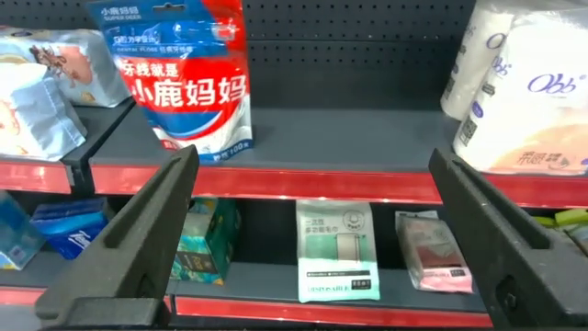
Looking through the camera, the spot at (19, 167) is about 15.1 in away.
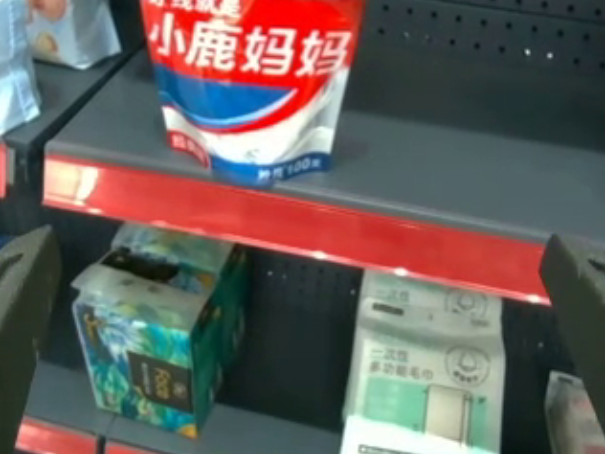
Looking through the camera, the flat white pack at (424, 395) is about 27.2 in away.
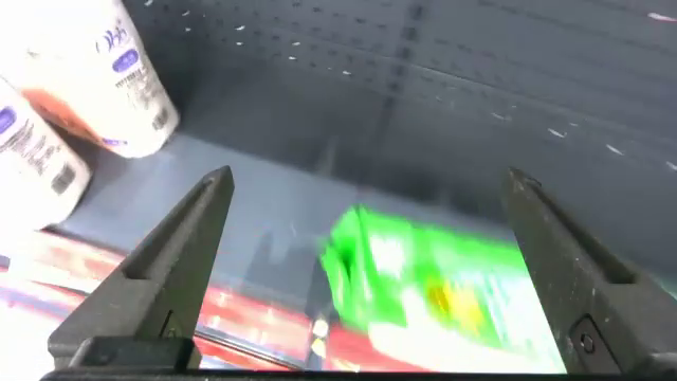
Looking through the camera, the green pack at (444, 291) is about 8.4 in away.
